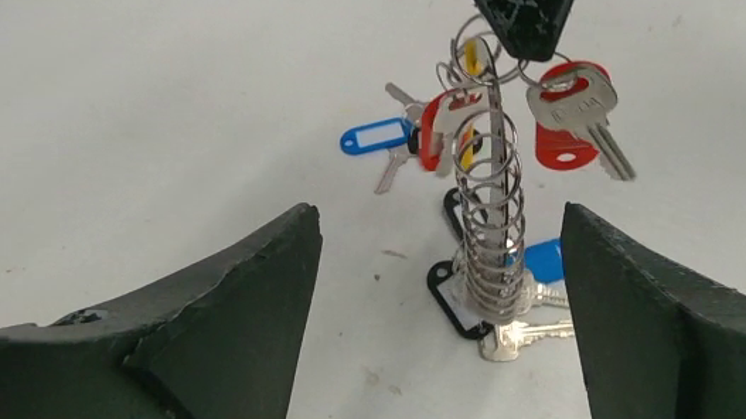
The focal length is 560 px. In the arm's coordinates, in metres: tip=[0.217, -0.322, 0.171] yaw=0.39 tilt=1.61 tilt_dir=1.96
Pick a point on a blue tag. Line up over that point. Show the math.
Blue tag: at (544, 256)
Spot straight below the gripper: (449, 400)
Gap right in the picture ≈ 0.051 m
Gap up in the picture ≈ 0.073 m
Picture right, in the arm's axes = (cos(yaw), sin(yaw)) = (cos(0.39), sin(0.39)) = (0.925, 0.380)
Picture up, in the arm's axes = (-sin(yaw), cos(yaw)) = (-0.380, 0.925)
Move = gap right × picture right + gap up × picture up = 0.051 × (0.925, 0.380) + 0.073 × (-0.380, 0.925) = (0.019, 0.087) m
Goal = tip + move = (0.217, -0.322) + (0.019, 0.087) = (0.236, -0.235) m
Length of the move = √(0.019² + 0.087²) = 0.089 m
Already lined up (within 0.02 m)? 0.089 ≥ 0.02, so no
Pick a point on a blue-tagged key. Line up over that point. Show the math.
Blue-tagged key: at (382, 135)
Spot straight below the gripper: (449, 400)
Gap right in the picture ≈ -0.045 m
Gap up in the picture ≈ 0.163 m
Picture right, in the arm's axes = (cos(yaw), sin(yaw)) = (cos(0.39), sin(0.39)) = (0.925, 0.380)
Picture up, in the arm's axes = (-sin(yaw), cos(yaw)) = (-0.380, 0.925)
Move = gap right × picture right + gap up × picture up = -0.045 × (0.925, 0.380) + 0.163 × (-0.380, 0.925) = (-0.104, 0.134) m
Goal = tip + move = (0.217, -0.322) + (-0.104, 0.134) = (0.113, -0.188) m
Length of the move = √((-0.104)² + 0.134²) = 0.170 m
Already lined up (within 0.02 m)? 0.170 ≥ 0.02, so no
